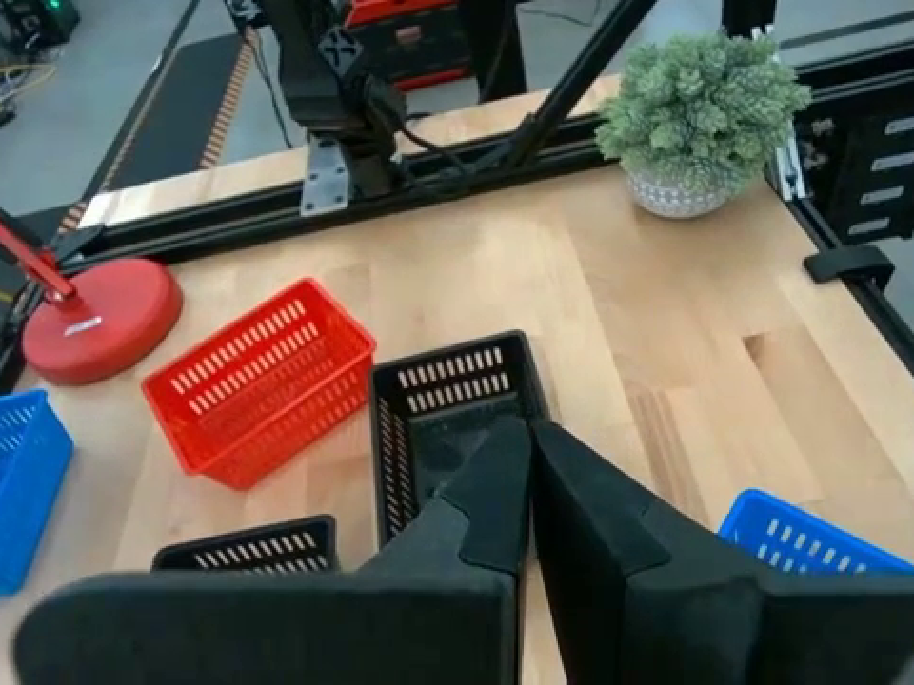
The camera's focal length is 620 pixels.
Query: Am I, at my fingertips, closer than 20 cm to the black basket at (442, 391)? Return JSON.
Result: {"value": false}
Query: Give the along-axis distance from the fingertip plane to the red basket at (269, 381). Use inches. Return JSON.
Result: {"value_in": 14.6}
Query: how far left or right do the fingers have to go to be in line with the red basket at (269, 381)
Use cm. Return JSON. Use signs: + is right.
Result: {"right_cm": -18.1}
